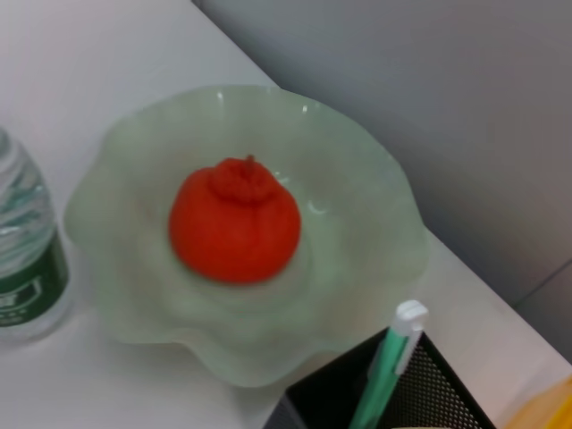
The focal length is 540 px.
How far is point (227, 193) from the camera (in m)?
0.33
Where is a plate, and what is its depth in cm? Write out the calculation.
Location: (375, 188)
Endpoints: (94, 294), (403, 171)
Size in pixels = sqrt((403 - 94)^2 + (294 - 171)^2) = 333 px
True size ≈ 21.6 cm
Distance = focal length * true size / size in pixels = 540 * 21.6 / 333 = 35.0 cm
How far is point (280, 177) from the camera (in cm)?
41.1
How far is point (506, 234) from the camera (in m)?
0.42
